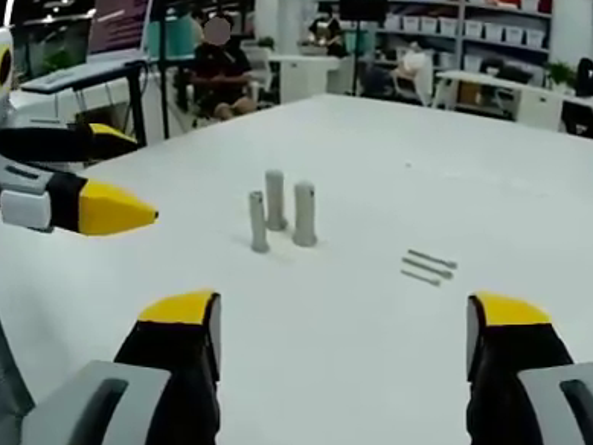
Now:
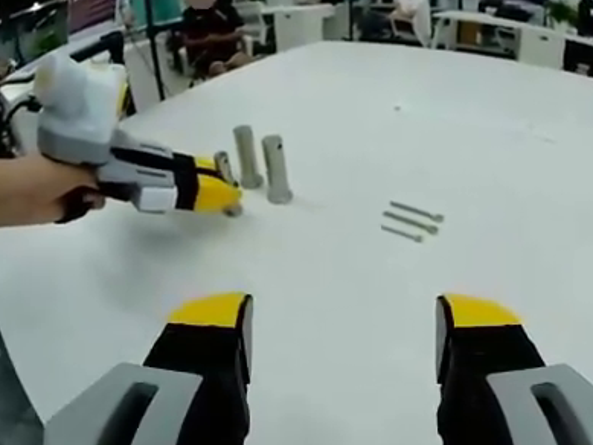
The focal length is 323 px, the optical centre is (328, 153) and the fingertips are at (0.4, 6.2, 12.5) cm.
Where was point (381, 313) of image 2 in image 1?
[404, 346]
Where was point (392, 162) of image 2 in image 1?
[406, 214]
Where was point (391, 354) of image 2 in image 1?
[414, 382]
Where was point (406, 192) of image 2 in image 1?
[420, 241]
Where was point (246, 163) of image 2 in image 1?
[273, 206]
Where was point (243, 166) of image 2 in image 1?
[270, 209]
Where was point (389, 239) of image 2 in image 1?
[408, 282]
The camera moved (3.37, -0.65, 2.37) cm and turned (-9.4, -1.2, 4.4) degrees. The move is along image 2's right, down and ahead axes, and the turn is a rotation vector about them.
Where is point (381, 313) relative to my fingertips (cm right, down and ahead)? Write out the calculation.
In image 1: (404, 346)
Lens distortion: too large to triangulate
Depth by eye ≈ 19.7 cm
Right of the camera ≈ 3.6 cm
Down from the camera ≈ 10.8 cm
From the fingertips = (right, down, depth) - fingertips = (3.6, 10.8, 19.7) - (0.4, 6.2, 12.5) = (3.2, 4.6, 7.2) cm
Between the fingers? no
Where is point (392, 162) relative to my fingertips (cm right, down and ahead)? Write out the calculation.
In image 1: (406, 214)
Lens distortion: too large to triangulate
Depth by eye ≈ 37.2 cm
Right of the camera = (x - centre x) × depth / focal length = (392 - 328) × 37.2 / 323 = 7.4 cm
Down from the camera = (y - centre y) × depth / focal length = (162 - 153) × 37.2 / 323 = 1.0 cm
From the fingertips = (right, down, depth) - fingertips = (7.4, 1.0, 37.2) - (0.4, 6.2, 12.5) = (7.0, -5.2, 24.7) cm
Between the fingers? no
